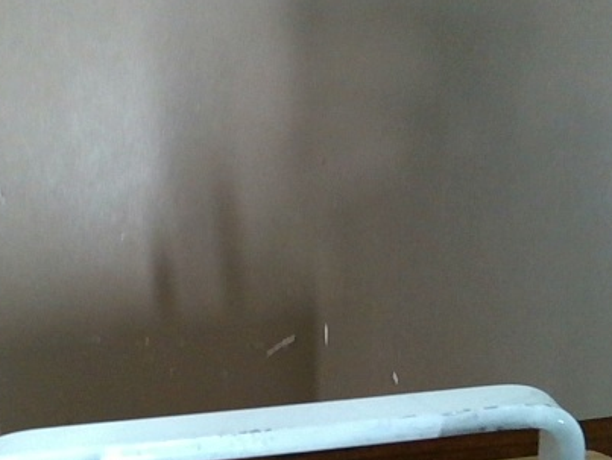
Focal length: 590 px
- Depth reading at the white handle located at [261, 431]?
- The camera is 143 mm from the white handle located at [261, 431].
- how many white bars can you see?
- there's one white bar.
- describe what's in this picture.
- a smooth grey-brown surface with a few pale scratches and some blurry dark reflections fills most of the view. along the bottom there's a white bar with a rounded corner and some worn spots, with a bit of brown showing at the lower right.
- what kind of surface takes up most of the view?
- a smooth, slightly shiny grey-brown panel
